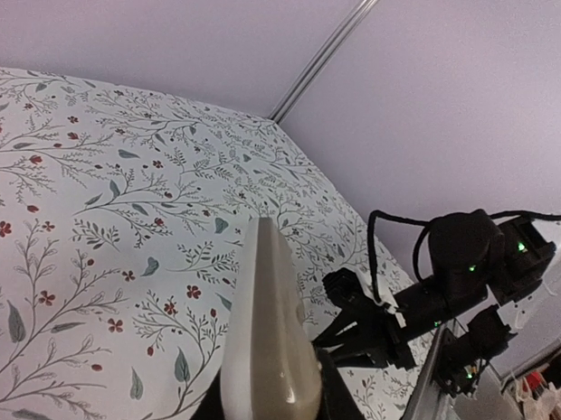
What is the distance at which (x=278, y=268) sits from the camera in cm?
9.8

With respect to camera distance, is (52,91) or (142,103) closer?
(52,91)

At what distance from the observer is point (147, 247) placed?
30.0 centimetres

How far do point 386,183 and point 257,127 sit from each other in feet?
1.185

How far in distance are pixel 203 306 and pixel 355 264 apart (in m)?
0.341

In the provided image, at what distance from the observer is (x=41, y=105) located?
32.1 cm

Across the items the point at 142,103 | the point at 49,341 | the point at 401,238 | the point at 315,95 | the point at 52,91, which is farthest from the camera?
the point at 315,95

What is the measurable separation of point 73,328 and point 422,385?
0.486m

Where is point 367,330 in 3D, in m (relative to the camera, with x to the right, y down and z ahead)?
(0.090, 0.123, 0.292)

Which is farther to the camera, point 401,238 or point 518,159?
point 401,238

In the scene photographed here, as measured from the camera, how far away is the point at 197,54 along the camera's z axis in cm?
57.9

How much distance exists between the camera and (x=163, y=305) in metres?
0.264

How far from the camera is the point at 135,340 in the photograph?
0.222 m

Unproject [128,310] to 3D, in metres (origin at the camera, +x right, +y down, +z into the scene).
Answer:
(-0.132, 0.088, 0.237)

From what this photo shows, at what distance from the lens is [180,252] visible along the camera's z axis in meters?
0.324

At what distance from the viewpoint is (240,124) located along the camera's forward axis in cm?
70.1

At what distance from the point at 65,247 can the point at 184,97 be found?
1.660 ft

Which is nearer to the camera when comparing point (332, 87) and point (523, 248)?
point (523, 248)

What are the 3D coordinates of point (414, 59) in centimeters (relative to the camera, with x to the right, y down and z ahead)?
(35.2, -39.2, 68.8)

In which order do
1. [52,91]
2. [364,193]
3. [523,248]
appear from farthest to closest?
[364,193] > [52,91] > [523,248]

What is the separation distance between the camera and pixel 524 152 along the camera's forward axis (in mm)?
558

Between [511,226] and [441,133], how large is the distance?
459 millimetres

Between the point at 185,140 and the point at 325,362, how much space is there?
478 mm
